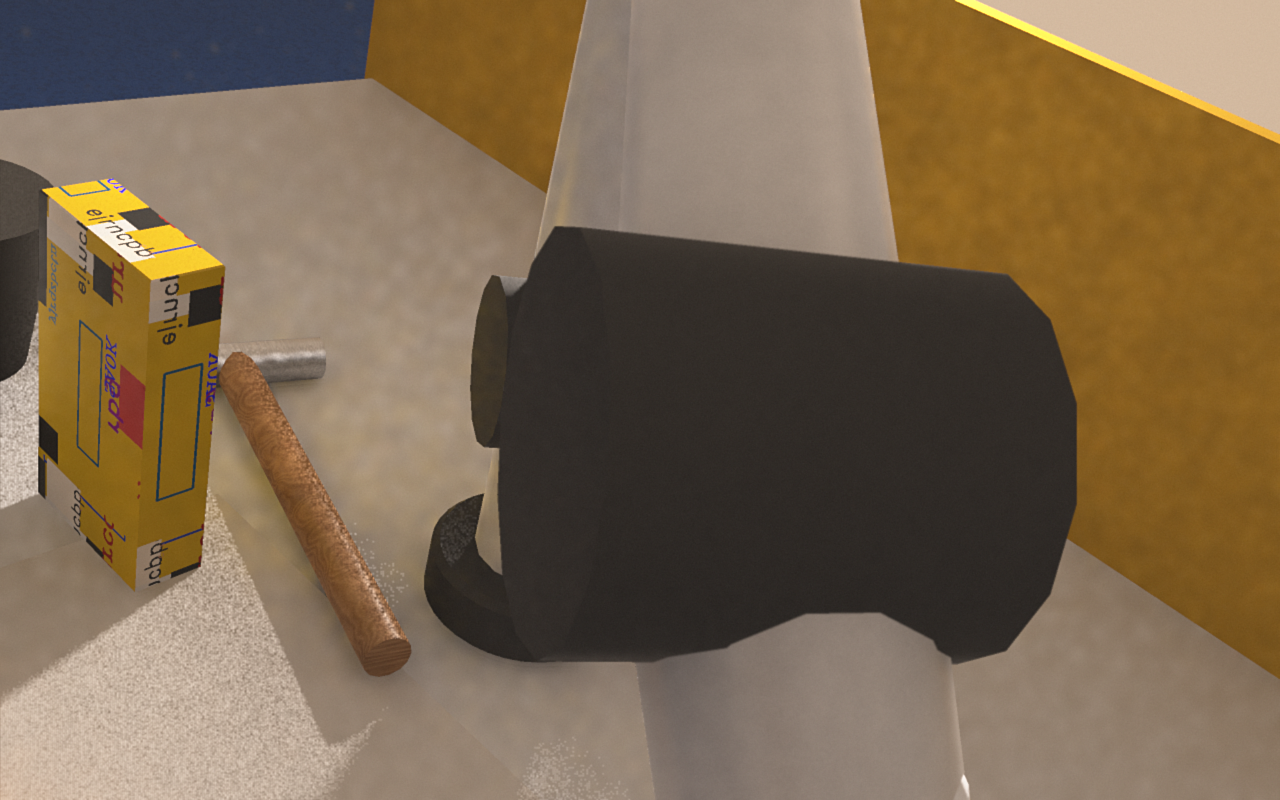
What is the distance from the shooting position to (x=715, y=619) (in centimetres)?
24.5

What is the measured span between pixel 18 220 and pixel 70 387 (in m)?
0.14

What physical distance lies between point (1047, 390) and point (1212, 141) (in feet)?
2.05

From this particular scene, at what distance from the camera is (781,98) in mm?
307

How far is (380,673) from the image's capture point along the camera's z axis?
67.5 cm

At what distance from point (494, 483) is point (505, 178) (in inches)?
22.91

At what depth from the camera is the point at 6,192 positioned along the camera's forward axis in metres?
0.79

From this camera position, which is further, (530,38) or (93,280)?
(530,38)

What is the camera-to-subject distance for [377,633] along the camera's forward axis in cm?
66.7

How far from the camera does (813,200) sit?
285mm

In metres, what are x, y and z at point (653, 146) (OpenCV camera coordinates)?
(0.003, -0.057, 0.311)

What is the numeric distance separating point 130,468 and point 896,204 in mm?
551

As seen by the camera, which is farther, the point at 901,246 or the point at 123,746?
the point at 901,246

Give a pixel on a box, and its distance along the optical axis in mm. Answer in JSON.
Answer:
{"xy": [126, 378], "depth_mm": 633}

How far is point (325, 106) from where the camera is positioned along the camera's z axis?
1267 millimetres

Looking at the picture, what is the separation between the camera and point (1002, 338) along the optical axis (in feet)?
0.84

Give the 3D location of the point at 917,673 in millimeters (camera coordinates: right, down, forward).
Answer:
(52, 52, 260)

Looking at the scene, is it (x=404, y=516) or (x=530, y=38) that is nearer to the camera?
(x=404, y=516)
